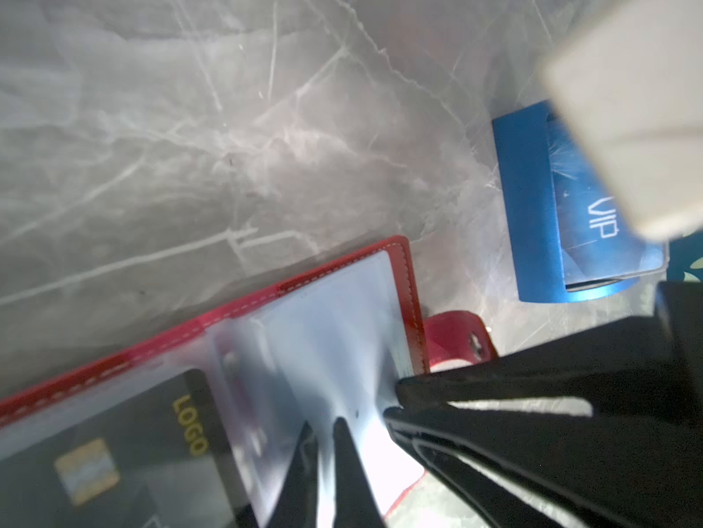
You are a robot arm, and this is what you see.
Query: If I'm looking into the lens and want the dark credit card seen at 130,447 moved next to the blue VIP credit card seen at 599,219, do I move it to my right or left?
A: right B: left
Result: B
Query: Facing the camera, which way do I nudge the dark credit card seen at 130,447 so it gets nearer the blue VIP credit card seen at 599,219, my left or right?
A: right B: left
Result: B
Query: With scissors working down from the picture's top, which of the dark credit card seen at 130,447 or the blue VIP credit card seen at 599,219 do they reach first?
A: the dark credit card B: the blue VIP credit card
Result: B
